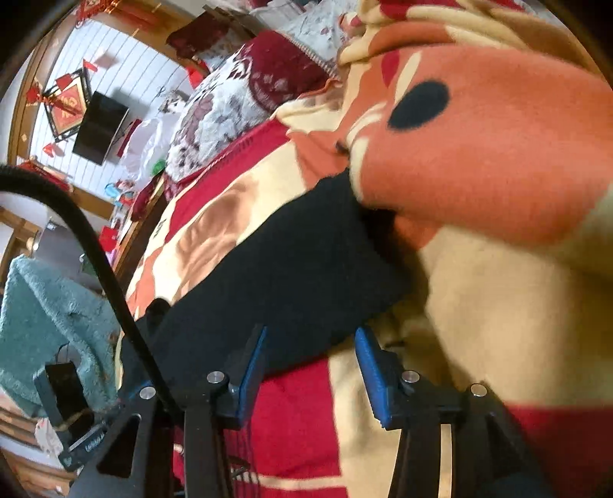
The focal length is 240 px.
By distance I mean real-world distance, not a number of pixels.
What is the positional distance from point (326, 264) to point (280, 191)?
0.134m

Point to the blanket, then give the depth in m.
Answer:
(479, 153), 0.053 m

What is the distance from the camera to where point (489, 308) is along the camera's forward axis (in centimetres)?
6.9

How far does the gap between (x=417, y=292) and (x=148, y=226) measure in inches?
41.76

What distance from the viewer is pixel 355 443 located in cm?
12.6

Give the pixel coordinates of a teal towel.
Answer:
[46, 322]

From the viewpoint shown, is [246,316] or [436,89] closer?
[436,89]

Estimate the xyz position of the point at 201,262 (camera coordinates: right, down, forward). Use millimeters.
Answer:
(-140, -13, 287)

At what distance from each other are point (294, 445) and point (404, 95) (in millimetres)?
234

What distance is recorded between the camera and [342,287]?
13.8 centimetres

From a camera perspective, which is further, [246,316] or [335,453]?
[246,316]

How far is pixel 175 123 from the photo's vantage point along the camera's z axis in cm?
64.8

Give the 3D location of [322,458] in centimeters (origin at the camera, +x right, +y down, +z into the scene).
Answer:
(1.0, 13.3, 13.0)

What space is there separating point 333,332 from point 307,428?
78mm

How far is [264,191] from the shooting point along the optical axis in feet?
0.840

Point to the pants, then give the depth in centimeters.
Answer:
(299, 268), 15.6 centimeters

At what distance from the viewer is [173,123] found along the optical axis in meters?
0.645

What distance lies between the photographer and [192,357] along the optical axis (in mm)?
210

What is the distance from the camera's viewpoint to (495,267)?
0.218ft

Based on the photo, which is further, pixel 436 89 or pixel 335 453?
pixel 335 453
